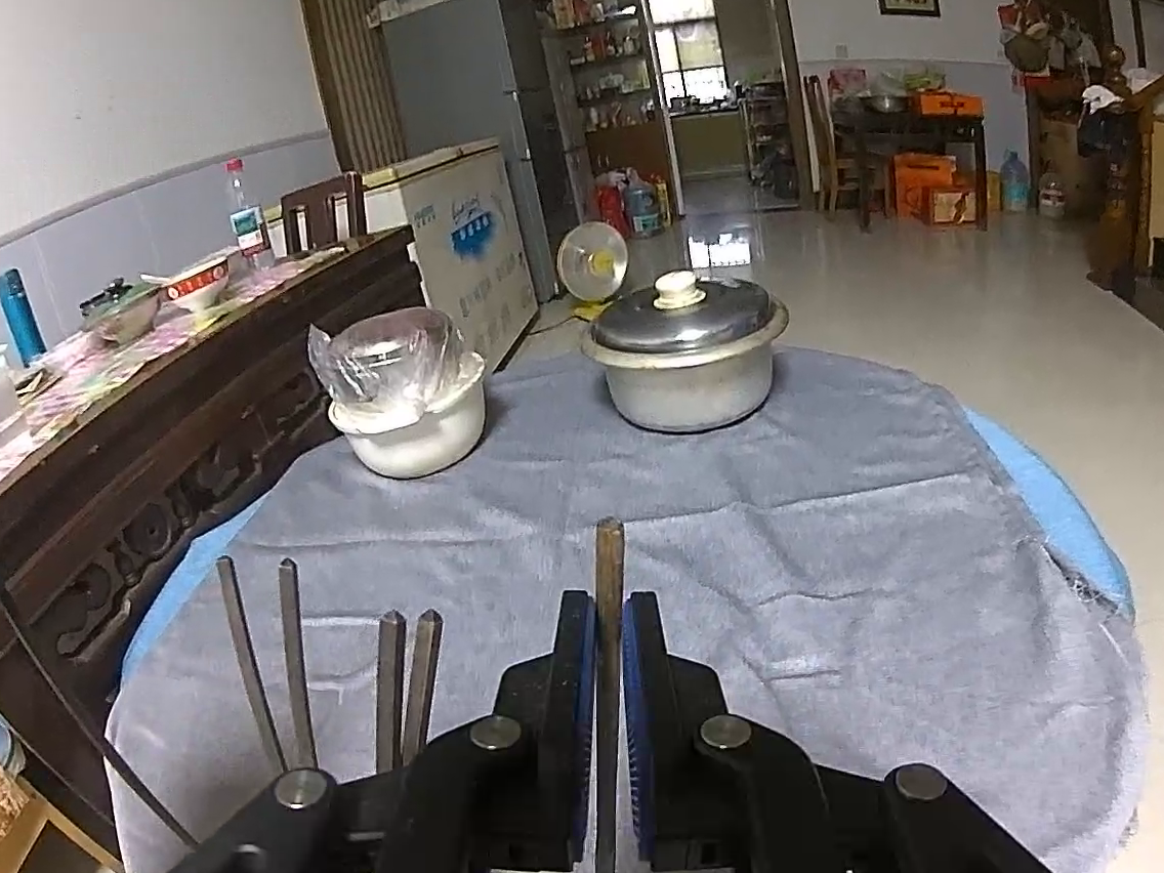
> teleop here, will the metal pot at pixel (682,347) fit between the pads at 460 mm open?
yes
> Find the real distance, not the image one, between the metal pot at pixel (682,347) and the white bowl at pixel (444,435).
262 mm
